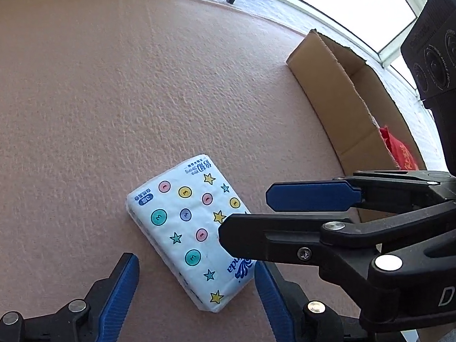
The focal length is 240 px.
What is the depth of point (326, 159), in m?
0.226
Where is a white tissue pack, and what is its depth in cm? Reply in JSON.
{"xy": [192, 229], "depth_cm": 11.9}
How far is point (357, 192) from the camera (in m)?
0.118
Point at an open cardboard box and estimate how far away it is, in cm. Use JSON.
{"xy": [345, 99], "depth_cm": 20.6}
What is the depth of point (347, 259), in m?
0.060
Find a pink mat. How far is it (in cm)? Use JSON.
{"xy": [38, 162], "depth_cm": 12.6}
